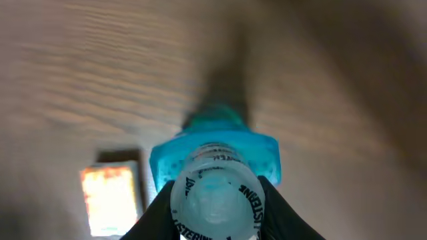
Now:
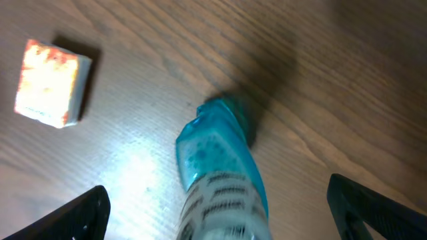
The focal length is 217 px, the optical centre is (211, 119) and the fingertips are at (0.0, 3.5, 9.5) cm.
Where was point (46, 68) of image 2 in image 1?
[107, 188]
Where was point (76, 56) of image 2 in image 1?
[126, 165]
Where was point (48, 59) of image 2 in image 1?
[106, 180]
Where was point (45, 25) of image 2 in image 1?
[86, 148]
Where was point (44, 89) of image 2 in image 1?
[110, 206]
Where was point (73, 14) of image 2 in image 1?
[104, 129]
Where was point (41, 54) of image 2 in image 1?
[98, 178]
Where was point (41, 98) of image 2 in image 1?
[111, 215]
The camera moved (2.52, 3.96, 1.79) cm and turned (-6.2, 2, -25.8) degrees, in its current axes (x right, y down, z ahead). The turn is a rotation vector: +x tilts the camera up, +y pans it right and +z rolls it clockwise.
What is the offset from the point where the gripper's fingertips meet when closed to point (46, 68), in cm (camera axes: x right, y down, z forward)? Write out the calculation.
Match in image 1: (107, 188)
Lens distortion: small
With the camera's turn undone = (107, 188) rotated by (6.2, -2, 25.8) degrees = (85, 111)
Parallax in y = 111 - 68 = 43 px
Pixels from centre = 111 - 119 = -8 px
Depth = (focal length * move down - pixels from centre * move ahead) / parallax = (217 * 3.96 - (-8) * 1.79) / 43 = (859.32 - (-14.32)) / 43 = 873.64 / 43 = 20.3 cm
Right of the camera ~ -15.6 cm
Down from the camera ~ -4.8 cm
From the fingertips = (right, down, depth) - fingertips = (-15.6, -4.8, 20.3) - (0.0, 3.5, 9.5) = (-15.6, -8.3, 10.8) cm
Between the fingers? no
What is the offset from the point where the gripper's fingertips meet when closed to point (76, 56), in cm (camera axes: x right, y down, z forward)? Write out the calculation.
Match in image 1: (126, 165)
Lens distortion: small
With the camera's turn undone = (126, 165) rotated by (6.2, -2, 25.8) degrees = (112, 99)
Parallax in y = 99 - 56 = 43 px
Pixels from centre = 99 - 119 = -20 px
Depth = (focal length * move down - pixels from centre * move ahead) / parallax = (217 * 3.96 - (-20) * 1.79) / 43 = (859.32 - (-35.8)) / 43 = 895.12 / 43 = 20.8 cm
Right of the camera ~ -13.1 cm
Down from the camera ~ -6.1 cm
From the fingertips = (right, down, depth) - fingertips = (-13.1, -6.1, 20.8) - (0.0, 3.5, 9.5) = (-13.1, -9.6, 11.3) cm
Between the fingers? no
